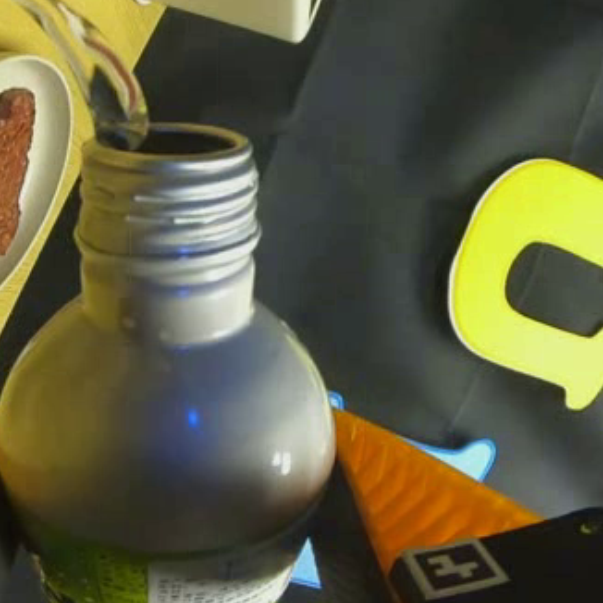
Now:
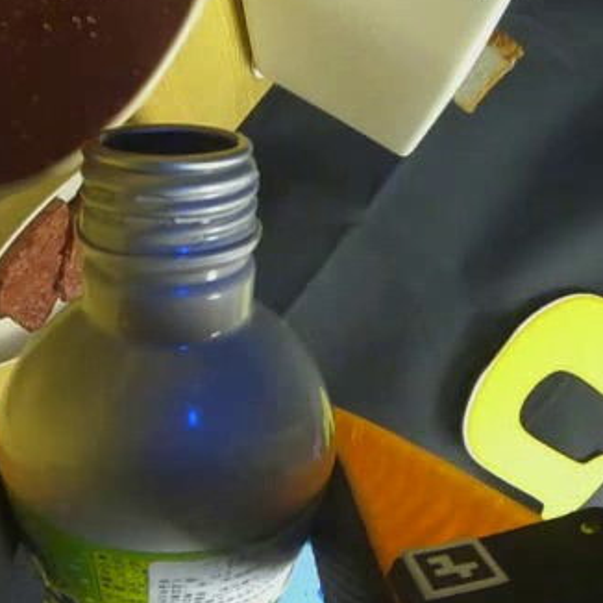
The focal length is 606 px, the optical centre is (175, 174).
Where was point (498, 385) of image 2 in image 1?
[474, 268]
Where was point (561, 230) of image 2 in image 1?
[493, 101]
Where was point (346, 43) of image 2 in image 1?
out of view
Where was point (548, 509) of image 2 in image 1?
[569, 389]
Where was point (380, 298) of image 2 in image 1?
[325, 203]
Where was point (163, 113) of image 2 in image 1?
[43, 46]
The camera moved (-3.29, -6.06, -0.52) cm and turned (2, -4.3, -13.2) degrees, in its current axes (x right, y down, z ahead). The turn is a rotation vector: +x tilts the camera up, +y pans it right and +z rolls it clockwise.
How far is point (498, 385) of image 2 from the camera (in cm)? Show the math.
In image 1: (474, 268)
Lens distortion: too large to triangulate
Depth by eye ≈ 61.2 cm
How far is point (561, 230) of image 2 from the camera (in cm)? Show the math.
In image 1: (493, 101)
Lens distortion: too large to triangulate
Depth by eye ≈ 63.9 cm
